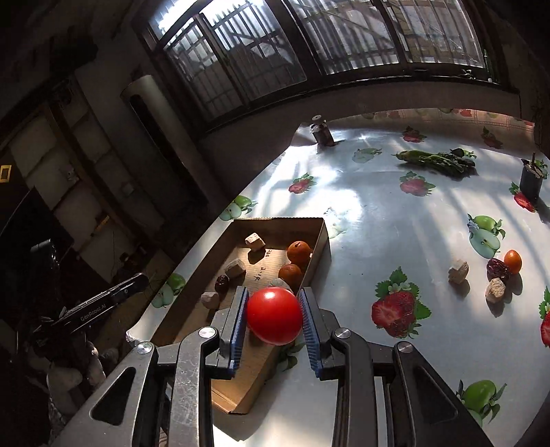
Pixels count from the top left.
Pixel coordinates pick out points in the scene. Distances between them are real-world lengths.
(1) Report the point-to-point distance between the spot at pixel (364, 75) and the spot at pixel (288, 144).
Solution: Approximately 776 millimetres
(2) Depth comparison between the spot at pixel (364, 75) and the spot at pixel (196, 178): which is farther?
Solution: The spot at pixel (196, 178)
(3) Give me the range from the camera to the spot at pixel (325, 88).
Solution: Approximately 1020 millimetres
(4) How far away from the viewer does the spot at pixel (383, 174) sit?
Solution: Approximately 395 millimetres
(5) If I'm looking through this camera, how far away is the spot at pixel (205, 208)?
Solution: Approximately 2056 millimetres
(6) What's the depth to the spot at pixel (288, 144)?
Solution: Approximately 1476 millimetres
(7) How far from the camera would you say the spot at pixel (298, 303) is?
Solution: Approximately 110 millimetres
